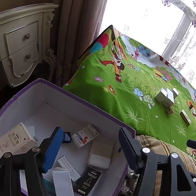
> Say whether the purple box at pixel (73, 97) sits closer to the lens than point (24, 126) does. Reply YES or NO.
NO
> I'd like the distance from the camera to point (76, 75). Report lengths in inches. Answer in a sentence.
Seen from the camera, point (76, 75) lies at a depth of 11 inches.
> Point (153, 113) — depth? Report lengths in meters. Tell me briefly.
The camera is separated from point (153, 113) by 0.32 meters.
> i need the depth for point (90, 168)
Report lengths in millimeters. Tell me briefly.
In camera coordinates, point (90, 168) has a depth of 228 millimeters.
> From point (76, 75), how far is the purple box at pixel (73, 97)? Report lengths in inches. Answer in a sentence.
A straight line from point (76, 75) to the purple box at pixel (73, 97) would be 3 inches long.
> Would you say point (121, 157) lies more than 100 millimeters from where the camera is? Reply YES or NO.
YES
